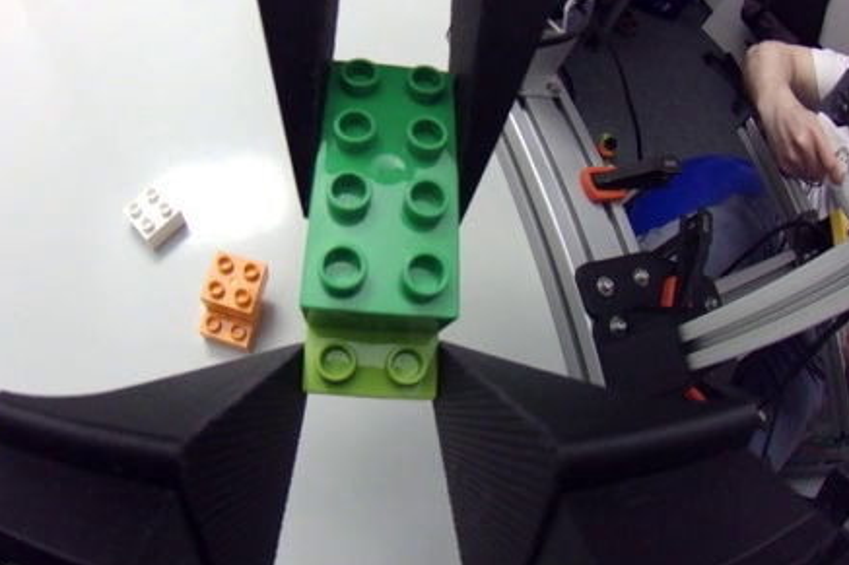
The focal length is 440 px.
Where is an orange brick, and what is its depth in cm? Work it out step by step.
Pixel: (234, 286)
Opposite edges: (226, 315), (240, 259)
Span in pixels = √((240 − 226)² + (315 − 259)²) = 58 px
True span ≈ 3.3 cm
Depth = focal length × true span ÷ span in pixels = 440 × 3.3 ÷ 58 = 25.0 cm
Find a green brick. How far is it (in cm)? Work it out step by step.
Pixel: (379, 284)
Opposite edges: (312, 191), (458, 202)
Span in pixels = √((458 − 312)² + (202 − 191)²) = 146 px
True span ≈ 3.1 cm
Depth = focal length × true span ÷ span in pixels = 440 × 3.1 ÷ 146 = 9.3 cm
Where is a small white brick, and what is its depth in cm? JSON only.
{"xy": [156, 218], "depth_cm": 27.0}
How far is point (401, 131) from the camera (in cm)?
9.8
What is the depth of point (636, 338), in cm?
22.9
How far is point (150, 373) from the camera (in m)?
0.24
